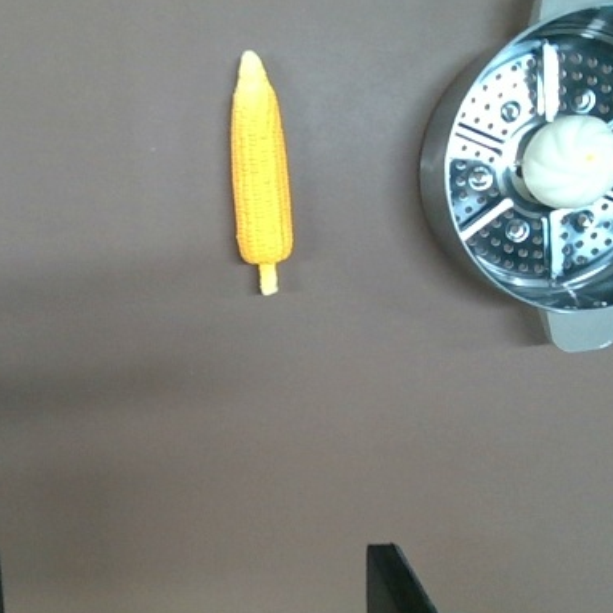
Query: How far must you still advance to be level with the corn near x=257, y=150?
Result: 390 mm
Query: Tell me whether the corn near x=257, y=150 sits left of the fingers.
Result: No
